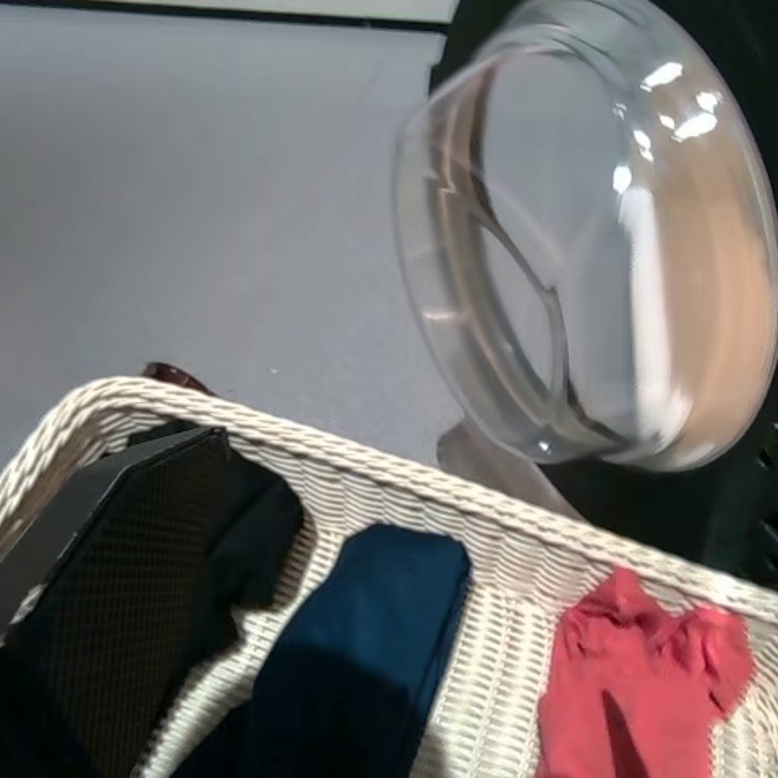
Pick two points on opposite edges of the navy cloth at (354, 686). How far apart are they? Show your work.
True span: about 8.1 cm
Opposite edges: (282, 633), (421, 735)
Apparent span = sqrt((421 - 282)^2 + (735 - 633)^2) = 172 px
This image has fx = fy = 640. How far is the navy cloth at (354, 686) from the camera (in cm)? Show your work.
Distance from the camera = focal length * true span / apparent span = 640 * 8.1 / 172 = 30.1 cm
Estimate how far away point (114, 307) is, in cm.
97.2
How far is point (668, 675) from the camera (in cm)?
32.3
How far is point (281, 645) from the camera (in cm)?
29.9
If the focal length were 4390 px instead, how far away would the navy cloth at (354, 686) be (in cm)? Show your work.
Distance from the camera = focal length * true span / apparent span = 4390 * 8.1 / 172 = 206.7 cm
